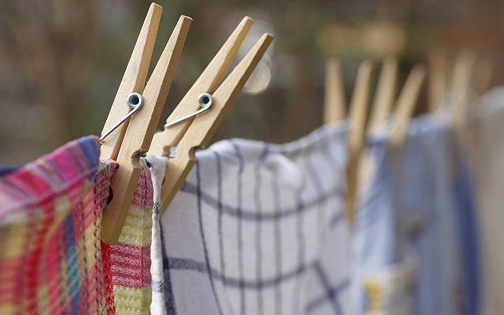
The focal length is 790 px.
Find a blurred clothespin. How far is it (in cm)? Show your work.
Position in the image: (353, 117)
Endpoints: (336, 60), (353, 219)
Apparent size = √((353 − 336)² + (219 − 60)²) = 160 px
True size ≈ 8.3 cm
Depth = focal length × true size / apparent size = 790 × 8.3 / 160 = 41.0 cm
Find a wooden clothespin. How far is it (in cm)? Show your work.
Position in the image: (141, 120)
Endpoints: (104, 241), (161, 9)
Apparent size = √((161 − 104)² + (241 − 9)²) = 239 px
True size ≈ 6.6 cm
Depth = focal length × true size / apparent size = 790 × 6.6 / 239 = 21.8 cm
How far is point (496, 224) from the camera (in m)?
0.591
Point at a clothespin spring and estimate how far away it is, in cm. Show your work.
Position in the image: (132, 103)
Endpoints: (101, 142), (141, 94)
Apparent size = √((141 − 101)² + (142 − 94)²) = 62 px
True size ≈ 1.8 cm
Depth = focal length × true size / apparent size = 790 × 1.8 / 62 = 22.9 cm
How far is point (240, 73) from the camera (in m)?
0.245
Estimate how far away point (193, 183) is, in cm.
25.9
